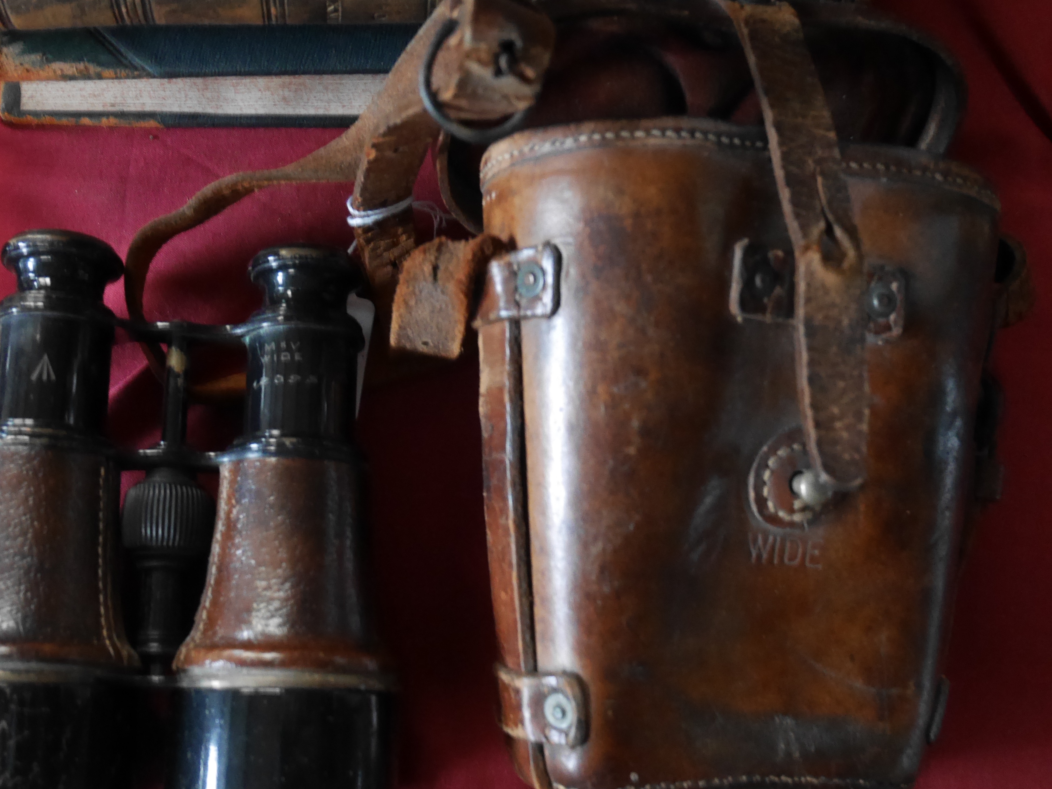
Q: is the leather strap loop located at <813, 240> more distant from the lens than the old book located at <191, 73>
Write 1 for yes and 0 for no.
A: 0
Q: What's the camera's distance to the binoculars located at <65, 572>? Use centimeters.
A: Roughly 38.0 centimetres
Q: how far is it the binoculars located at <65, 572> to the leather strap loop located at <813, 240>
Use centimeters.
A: Roughly 23.6 centimetres
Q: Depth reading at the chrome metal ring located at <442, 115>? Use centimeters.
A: Roughly 35.2 centimetres
